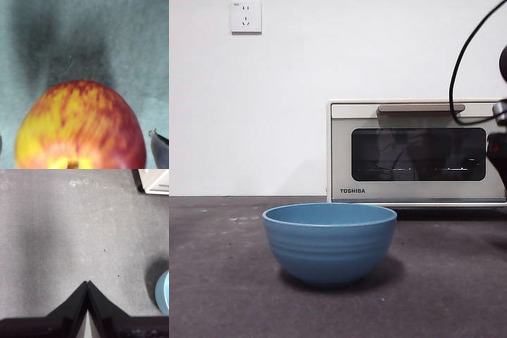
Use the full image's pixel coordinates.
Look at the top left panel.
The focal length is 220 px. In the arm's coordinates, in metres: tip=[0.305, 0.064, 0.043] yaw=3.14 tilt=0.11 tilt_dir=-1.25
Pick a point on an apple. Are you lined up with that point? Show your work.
Apple: pixel (80, 143)
Where the gripper would land: (79, 138)
Error right in the picture ≈ 0.002 m
Error up in the picture ≈ 0.017 m (measured parallel to the ground, though from here the point appears below the landing spot)
Picture right, in the arm's axes = (cos(yaw), sin(yaw)) = (cos(3.14), sin(3.14)) = (-1.000, 0.002)
Picture up, in the arm's axes = (-sin(yaw), cos(yaw)) = (-0.002, -1.000)
Move = error right × picture right + error up × picture up = 0.002 × (-1.000, 0.002) + 0.017 × (-0.002, -1.000) = (-0.002, -0.017) m
Goal = tip + move = (0.305, 0.064) + (-0.002, -0.017) = (0.303, 0.047) m
Distance to move = √((-0.002)² + (-0.017)²) = 0.017 m
Lined up (within 0.02 m)? 0.017 < 0.02, so yes
